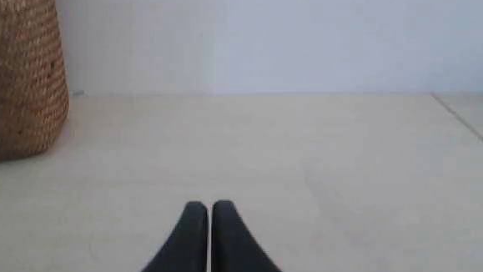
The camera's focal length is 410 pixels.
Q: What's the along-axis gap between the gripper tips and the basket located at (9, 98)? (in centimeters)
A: about 36.2 cm
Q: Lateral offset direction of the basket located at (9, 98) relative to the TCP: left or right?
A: left
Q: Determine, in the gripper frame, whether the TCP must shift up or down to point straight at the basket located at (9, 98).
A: down
